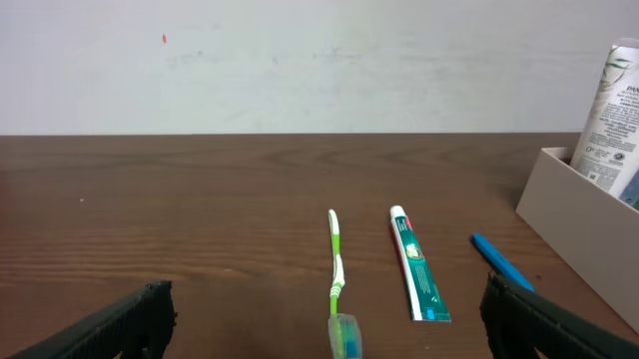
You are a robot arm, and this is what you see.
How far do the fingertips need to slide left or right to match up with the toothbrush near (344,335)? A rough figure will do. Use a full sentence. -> The lateral shift required before the jaws line up with the toothbrush near (344,335) is 2 centimeters to the right.
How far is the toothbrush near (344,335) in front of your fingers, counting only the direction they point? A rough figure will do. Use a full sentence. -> Along the tool axis, the toothbrush near (344,335) sits beyond the tool tip by 10 centimeters.
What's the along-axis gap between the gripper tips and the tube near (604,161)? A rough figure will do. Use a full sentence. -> The gripper's remaining advance to be level with the tube near (604,161) is 23 centimeters.
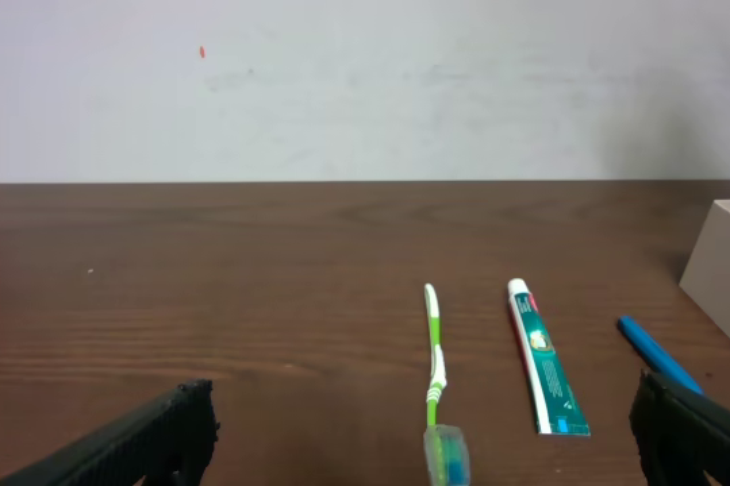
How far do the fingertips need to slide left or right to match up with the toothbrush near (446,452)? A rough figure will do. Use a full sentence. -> The lateral shift required before the jaws line up with the toothbrush near (446,452) is 2 centimeters to the right.
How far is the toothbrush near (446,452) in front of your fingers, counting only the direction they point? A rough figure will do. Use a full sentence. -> Along the tool axis, the toothbrush near (446,452) sits beyond the tool tip by 10 centimeters.
